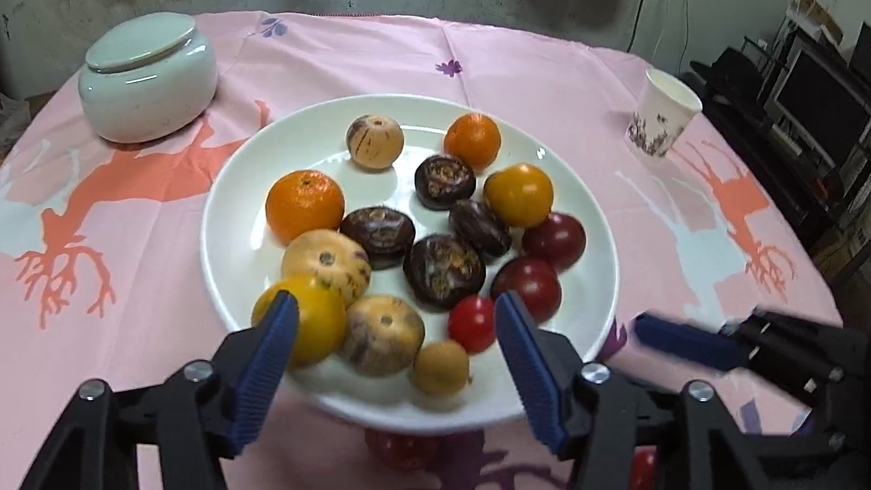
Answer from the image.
Suppose wrapping paper unrolled sideways across the frame reached the small round tan fruit located at [376, 138] first and the paper cup second. Which edge, right or left, did it start at?

left

Suppose someone rolled the paper cup directly at the red tomato located at [470, 320]. Would it head toward the right or left of the photo?

left

Suppose a robot drags the white plate located at [243, 255] a little to the left. Relative to the image, is that toward the centre or away from the centre?

away from the centre

If a portrait-mode effect kept the foreground crisp and blurred the background, which of the red tomato located at [470, 320] or the small round tan fruit located at [376, 138] would end up sharper?

the red tomato

To drag the white plate located at [243, 255] away from the centre of the photo, which way should it be pulled, left or right?

left

